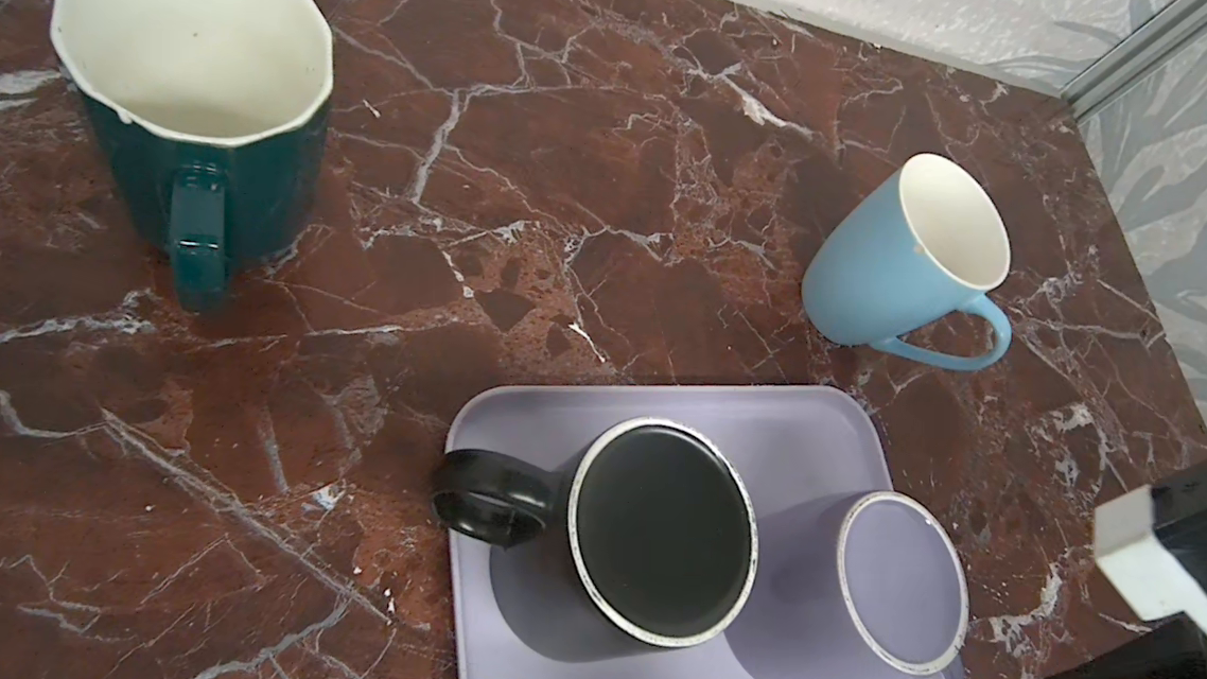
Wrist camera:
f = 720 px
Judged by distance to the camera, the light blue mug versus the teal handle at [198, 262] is farther.
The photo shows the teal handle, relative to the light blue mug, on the left.
